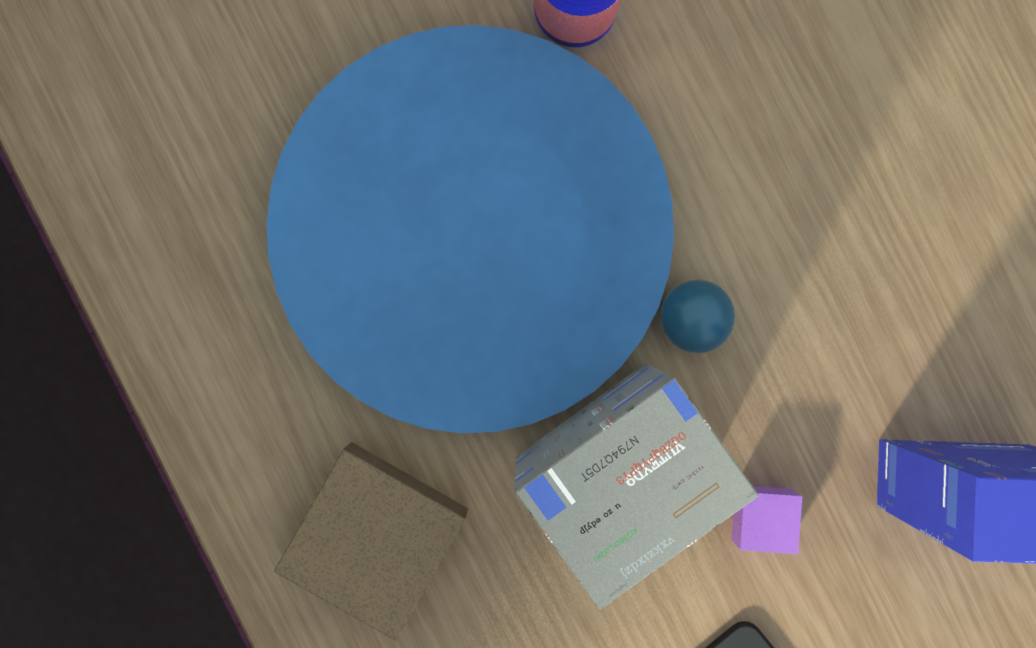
**How far off is the ball at (698, 316) from pixel (421, 344) in cm? A rough figure will do.**
16cm

**From the plate at (470, 228), how far is the box at (630, 483) in cm? A rough figure will do.**
22cm

**In terms of distance from the camera, does the ball at (698, 316) exceed the box at (630, 483)? Write 1 for yes and 0 for no.**
1

**Given 100cm, is the plate at (470, 228) nearer the camera than that? Write 1 for yes and 0 for no.**
1

